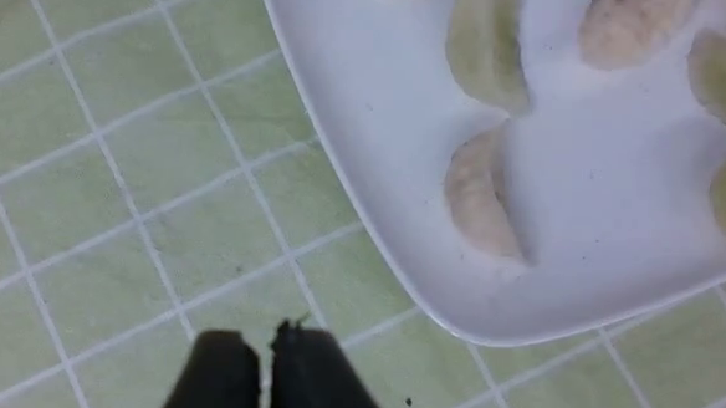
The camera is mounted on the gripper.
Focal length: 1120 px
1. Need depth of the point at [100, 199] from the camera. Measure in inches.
17.3 inches
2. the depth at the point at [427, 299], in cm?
41.8 centimetres
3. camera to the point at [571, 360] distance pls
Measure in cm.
44.2 centimetres
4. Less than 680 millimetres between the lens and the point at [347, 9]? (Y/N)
Y
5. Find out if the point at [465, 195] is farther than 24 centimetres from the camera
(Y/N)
Y
